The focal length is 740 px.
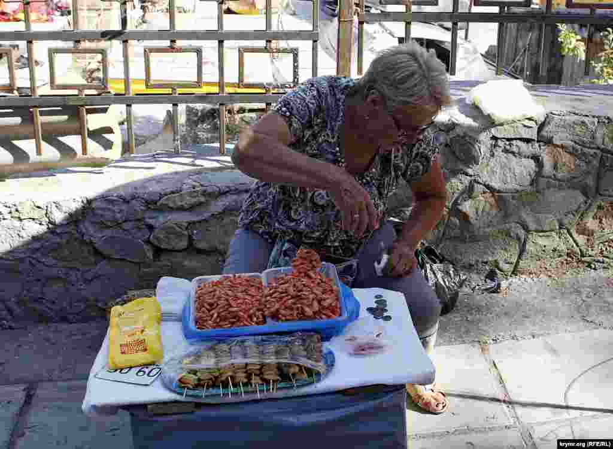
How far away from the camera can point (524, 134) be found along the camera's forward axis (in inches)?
140

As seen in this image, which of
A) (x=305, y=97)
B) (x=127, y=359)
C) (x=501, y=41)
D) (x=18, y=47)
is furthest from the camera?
(x=18, y=47)

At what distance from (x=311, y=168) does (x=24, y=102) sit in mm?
1755

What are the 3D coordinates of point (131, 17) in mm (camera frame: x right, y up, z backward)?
(-813, 960, -3449)

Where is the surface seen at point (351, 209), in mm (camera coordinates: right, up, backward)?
(133, 45, -2191)

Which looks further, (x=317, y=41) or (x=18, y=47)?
(x=18, y=47)

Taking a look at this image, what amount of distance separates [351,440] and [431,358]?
42.8 inches

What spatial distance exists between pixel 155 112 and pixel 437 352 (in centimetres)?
541

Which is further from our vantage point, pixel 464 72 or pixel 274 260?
pixel 464 72

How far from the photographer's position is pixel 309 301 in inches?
85.3

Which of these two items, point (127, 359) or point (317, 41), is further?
point (317, 41)

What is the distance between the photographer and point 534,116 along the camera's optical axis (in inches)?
139

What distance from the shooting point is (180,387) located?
1899mm

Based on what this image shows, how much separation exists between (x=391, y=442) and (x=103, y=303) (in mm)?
1826

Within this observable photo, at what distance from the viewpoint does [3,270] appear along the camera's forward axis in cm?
333

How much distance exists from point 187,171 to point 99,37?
719mm

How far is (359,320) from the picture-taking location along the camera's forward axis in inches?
90.0

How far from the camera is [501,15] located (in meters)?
3.69

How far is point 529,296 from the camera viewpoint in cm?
362

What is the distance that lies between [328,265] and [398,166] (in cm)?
48

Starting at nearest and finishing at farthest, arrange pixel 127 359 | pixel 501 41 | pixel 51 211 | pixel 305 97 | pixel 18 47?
pixel 127 359 → pixel 305 97 → pixel 51 211 → pixel 501 41 → pixel 18 47

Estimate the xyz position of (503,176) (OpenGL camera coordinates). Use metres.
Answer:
(0.95, 0.23, -3.60)

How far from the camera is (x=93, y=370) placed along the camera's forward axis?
204cm
